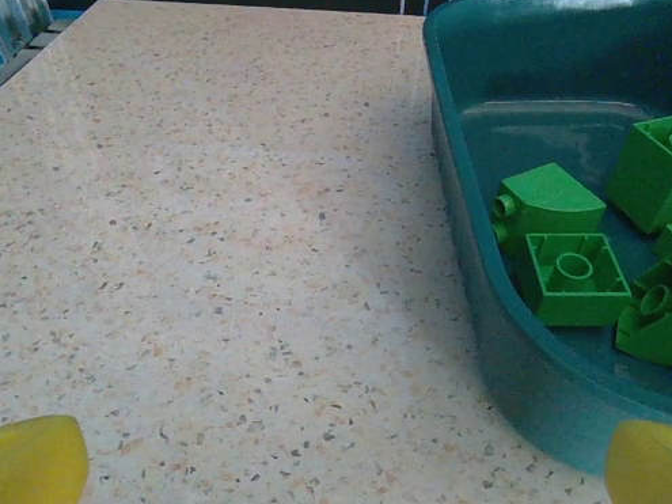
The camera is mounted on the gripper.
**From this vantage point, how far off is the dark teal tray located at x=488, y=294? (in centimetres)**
14.7 cm

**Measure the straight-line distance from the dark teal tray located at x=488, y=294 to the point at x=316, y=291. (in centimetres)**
9.0 cm

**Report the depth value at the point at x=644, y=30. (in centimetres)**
28.3 cm

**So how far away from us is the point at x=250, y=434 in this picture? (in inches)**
7.0 in

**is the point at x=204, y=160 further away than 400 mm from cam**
No

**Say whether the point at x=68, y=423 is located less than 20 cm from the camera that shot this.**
Yes

